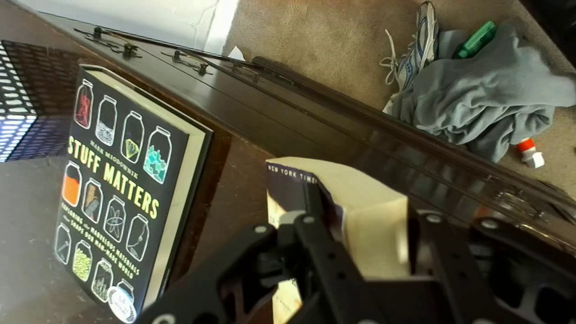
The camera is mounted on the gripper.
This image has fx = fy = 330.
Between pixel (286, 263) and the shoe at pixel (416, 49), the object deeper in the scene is the shoe at pixel (416, 49).
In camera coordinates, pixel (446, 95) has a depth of 773 millimetres.
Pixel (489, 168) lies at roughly 760 millimetres from the camera.
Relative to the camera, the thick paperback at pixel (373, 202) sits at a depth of 140 millimetres.
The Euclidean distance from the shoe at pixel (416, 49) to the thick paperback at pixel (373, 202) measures 820 millimetres.
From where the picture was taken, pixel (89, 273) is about 345 millimetres away.
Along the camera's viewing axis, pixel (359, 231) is 137 millimetres out.
